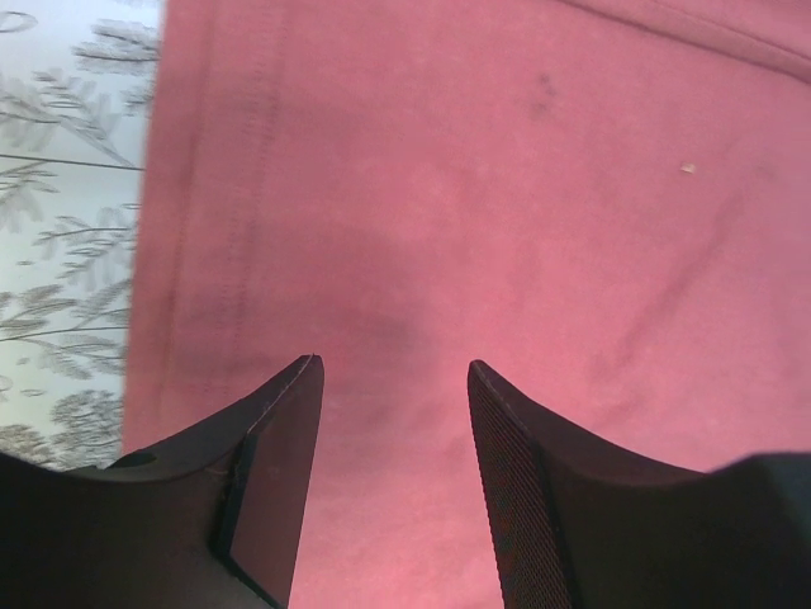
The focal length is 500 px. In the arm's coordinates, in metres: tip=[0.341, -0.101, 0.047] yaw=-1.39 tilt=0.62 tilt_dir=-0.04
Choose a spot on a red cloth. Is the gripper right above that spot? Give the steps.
Red cloth: at (403, 190)
Going straight down, the gripper lands at: (378, 334)
Gap right in the picture ~ 0.008 m
Gap up in the picture ~ 0.051 m
Picture right, in the arm's axes = (cos(yaw), sin(yaw)) = (cos(-1.39), sin(-1.39)) = (0.180, -0.984)
Picture up, in the arm's axes = (-sin(yaw), cos(yaw)) = (0.984, 0.180)
Move = gap right * picture right + gap up * picture up = 0.008 * (0.180, -0.984) + 0.051 * (0.984, 0.180) = (0.052, 0.001) m
Target = tip + move = (0.341, -0.101) + (0.052, 0.001) = (0.393, -0.100) m
Length of the move = sqrt(0.052**2 + 0.001**2) = 0.052 m
Lined up (within 0.02 m)? 0.052 >= 0.02, so no
